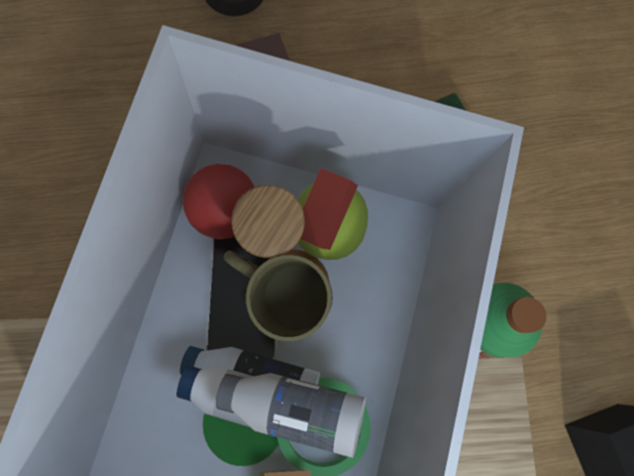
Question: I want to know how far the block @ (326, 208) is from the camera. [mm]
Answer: around 494 millimeters

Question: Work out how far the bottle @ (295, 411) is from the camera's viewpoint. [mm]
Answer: around 429 millimeters

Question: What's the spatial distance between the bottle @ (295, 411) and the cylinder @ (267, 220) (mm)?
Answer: around 151 millimeters

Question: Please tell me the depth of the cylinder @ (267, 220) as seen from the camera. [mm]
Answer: around 444 millimeters

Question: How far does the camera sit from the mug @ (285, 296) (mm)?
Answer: around 529 millimeters

